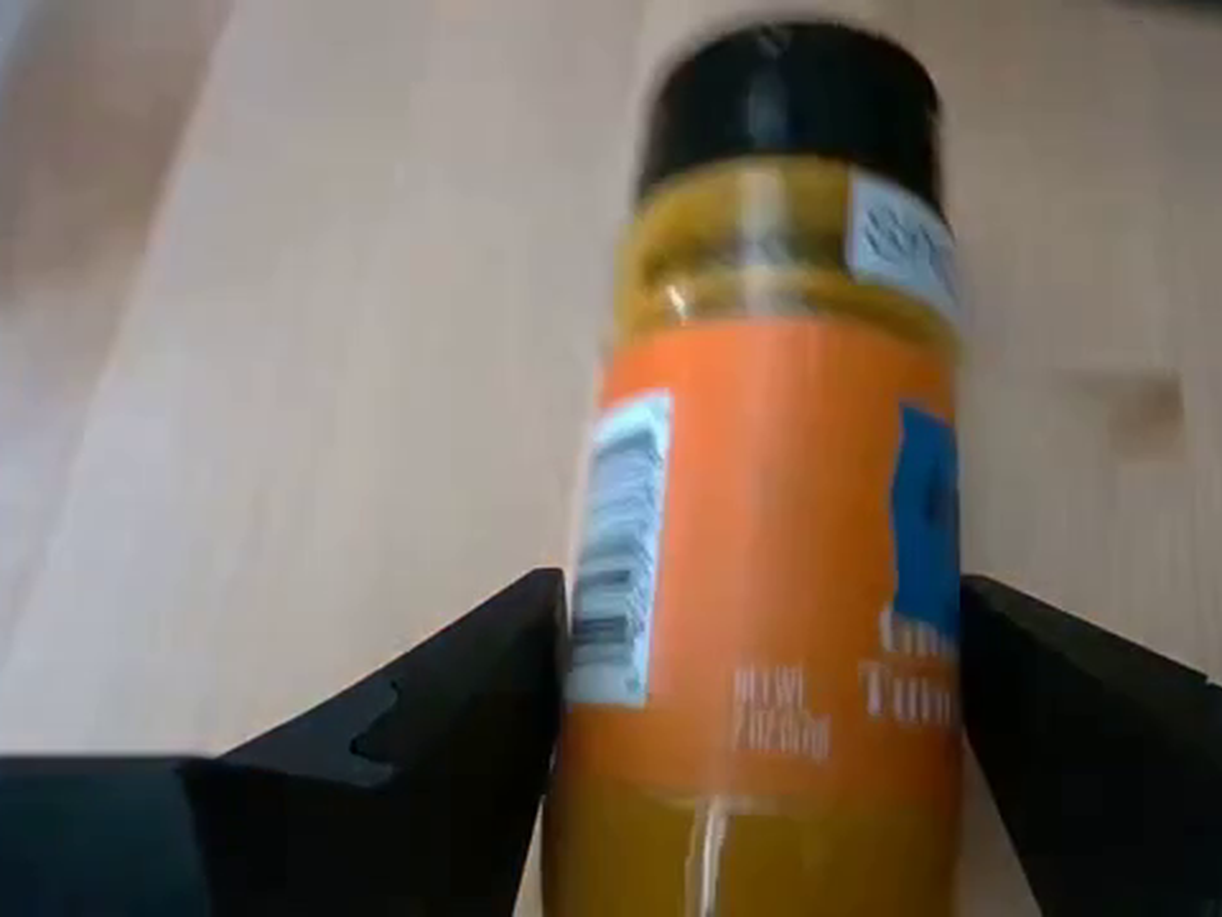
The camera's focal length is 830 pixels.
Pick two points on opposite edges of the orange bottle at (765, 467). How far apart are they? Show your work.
Real size: about 4.3 cm
Endpoints: (589, 467), (955, 467)
Size in the image = 955 - 589 = 366 px
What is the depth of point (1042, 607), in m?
0.09
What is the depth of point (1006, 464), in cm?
13.1
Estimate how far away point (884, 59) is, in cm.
10.6
